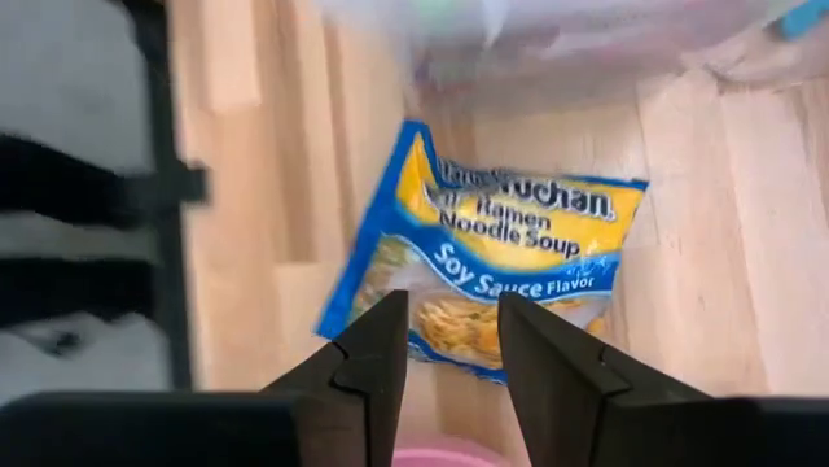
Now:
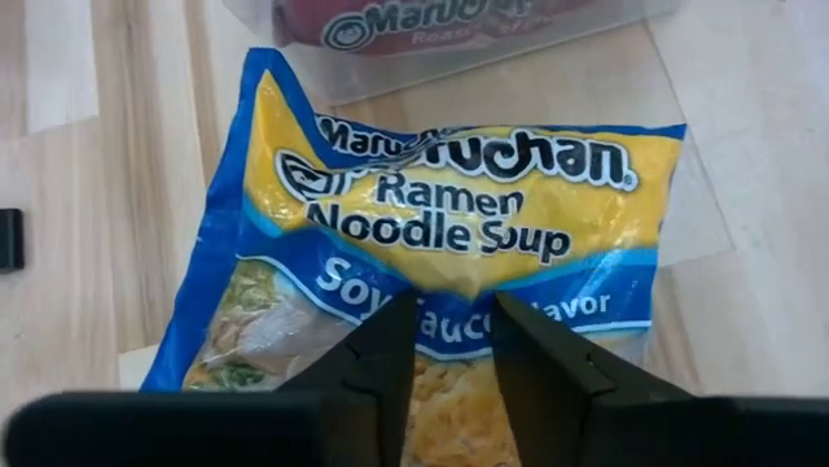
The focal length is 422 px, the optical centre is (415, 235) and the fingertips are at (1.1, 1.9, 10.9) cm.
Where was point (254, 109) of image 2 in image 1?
[408, 155]
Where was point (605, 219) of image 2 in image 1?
[595, 236]
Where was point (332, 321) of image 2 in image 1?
[439, 280]
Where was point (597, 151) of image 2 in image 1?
[594, 198]
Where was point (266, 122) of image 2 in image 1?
[417, 164]
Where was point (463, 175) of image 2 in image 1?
[520, 203]
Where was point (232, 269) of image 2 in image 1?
[378, 240]
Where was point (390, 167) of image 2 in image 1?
[481, 194]
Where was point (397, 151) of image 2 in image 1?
[476, 182]
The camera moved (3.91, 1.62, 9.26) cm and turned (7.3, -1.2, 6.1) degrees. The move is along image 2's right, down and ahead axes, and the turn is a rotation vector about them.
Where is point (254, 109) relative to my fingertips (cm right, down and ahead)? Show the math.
In image 1: (408, 155)
Lens distortion: small
Without the rotation = (408, 155) rotated by (-7.3, 1.2, -6.1) degrees = (411, 210)
Shift in x = 411 - 254 = 157 px
Pixels from centre = 411 - 415 = -4 px
Depth = (focal length * move right - pixels from centre * move ahead) / shift = (422 * 3.91 - (-4) * 9.26) / 157 = (1650.02 - (-37.04)) / 157 = 1687.06 / 157 = 10.7 cm
Right of the camera = (x - centre x) * depth / focal length = (254 - 415) * 10.7 / 422 = -4.1 cm
Down from the camera = (y - centre y) * depth / focal length = (109 - 235) * 10.7 / 422 = -3.2 cm
Offset = (right, down, depth) - fingertips = (-4.1, -3.2, 10.7) - (1.1, 1.9, 10.9) = (-5.2, -5.1, -0.2) cm
Between the fingers? no
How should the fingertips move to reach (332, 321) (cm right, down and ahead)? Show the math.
In image 1: (439, 280)
Lens distortion: small
Without the rotation = (439, 280) rotated by (-7.3, 1.2, -6.1) degrees = (456, 332)
Shift in x = 456 - 332 = 124 px
Pixels from centre = 456 - 415 = 41 px
Depth = (focal length * move right - pixels from centre * move ahead) / shift = (422 * 3.91 - 41 * 9.26) / 124 = (1650.02 - 379.66) / 124 = 1270.36 / 124 = 10.2 cm
Right of the camera = (x - centre x) * depth / focal length = (332 - 415) * 10.2 / 422 = -2.0 cm
Down from the camera = (y - centre y) * depth / focal length = (321 - 235) * 10.2 / 422 = 2.1 cm
Offset = (right, down, depth) - fingertips = (-2.0, 2.1, 10.2) - (1.1, 1.9, 10.9) = (-3.1, 0.2, -0.7) cm
Between the fingers? maybe
